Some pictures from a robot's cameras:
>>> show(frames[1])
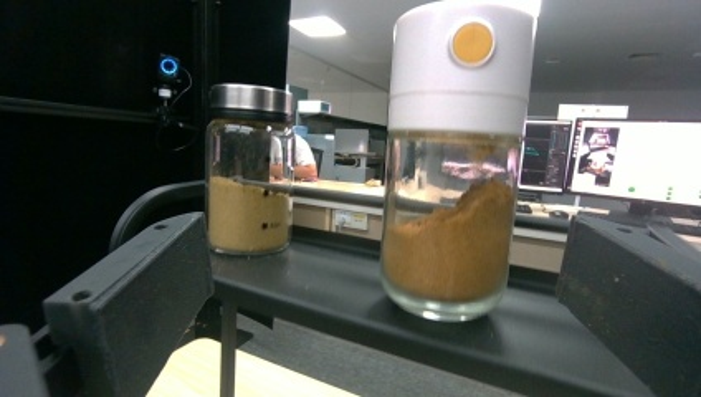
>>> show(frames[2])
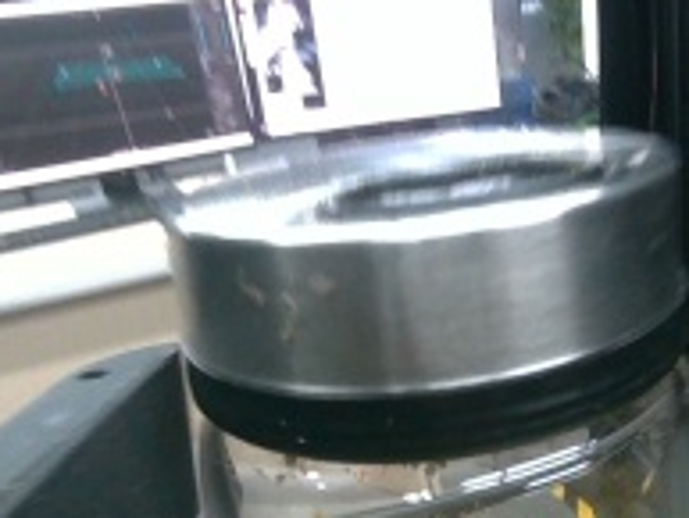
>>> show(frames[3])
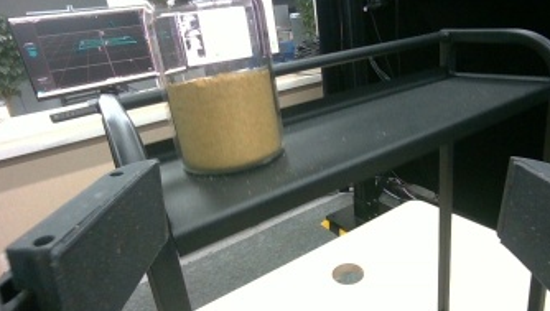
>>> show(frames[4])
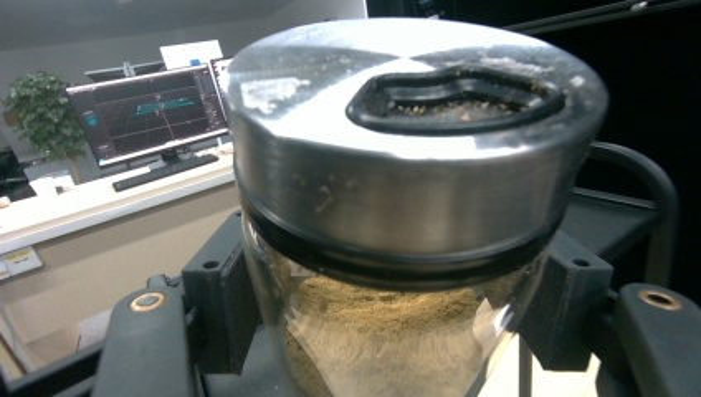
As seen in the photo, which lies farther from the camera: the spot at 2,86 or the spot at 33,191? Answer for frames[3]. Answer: The spot at 2,86
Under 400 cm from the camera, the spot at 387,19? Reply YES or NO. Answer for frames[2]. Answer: YES
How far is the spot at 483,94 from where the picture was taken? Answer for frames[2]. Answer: 195.1 cm
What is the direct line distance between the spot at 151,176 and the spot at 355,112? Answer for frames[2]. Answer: 48.3 cm
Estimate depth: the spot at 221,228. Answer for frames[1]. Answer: 21.5 cm
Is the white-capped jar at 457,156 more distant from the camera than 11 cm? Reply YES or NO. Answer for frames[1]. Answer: YES
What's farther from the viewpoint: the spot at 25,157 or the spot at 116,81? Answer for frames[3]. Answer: The spot at 116,81
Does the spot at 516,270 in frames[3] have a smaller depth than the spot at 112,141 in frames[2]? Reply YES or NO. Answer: YES
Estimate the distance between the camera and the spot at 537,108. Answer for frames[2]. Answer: 198.5 cm
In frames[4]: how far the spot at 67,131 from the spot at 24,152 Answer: 47.1 cm
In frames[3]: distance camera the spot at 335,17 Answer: 131.7 cm
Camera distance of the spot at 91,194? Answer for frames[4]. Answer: 151.7 cm
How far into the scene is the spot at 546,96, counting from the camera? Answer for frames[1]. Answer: 478.1 cm
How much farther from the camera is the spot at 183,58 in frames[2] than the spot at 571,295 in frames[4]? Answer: 174.9 cm
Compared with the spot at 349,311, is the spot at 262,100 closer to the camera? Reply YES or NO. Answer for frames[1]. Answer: NO
